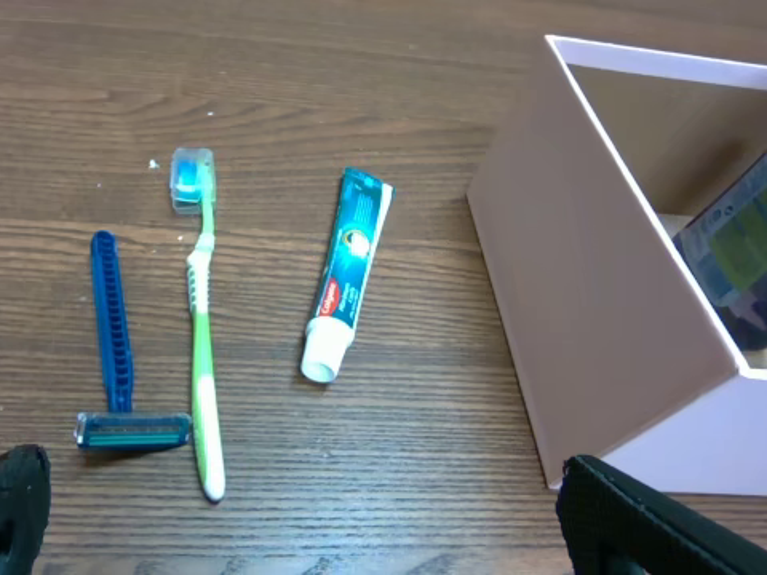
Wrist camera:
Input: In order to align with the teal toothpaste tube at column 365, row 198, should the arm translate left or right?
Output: Right.
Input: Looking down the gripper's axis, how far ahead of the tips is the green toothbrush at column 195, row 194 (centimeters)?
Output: 20 centimeters.
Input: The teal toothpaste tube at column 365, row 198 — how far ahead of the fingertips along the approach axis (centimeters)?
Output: 21 centimeters.
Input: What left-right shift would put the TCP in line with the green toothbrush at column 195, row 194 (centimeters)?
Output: Left 6 centimeters.
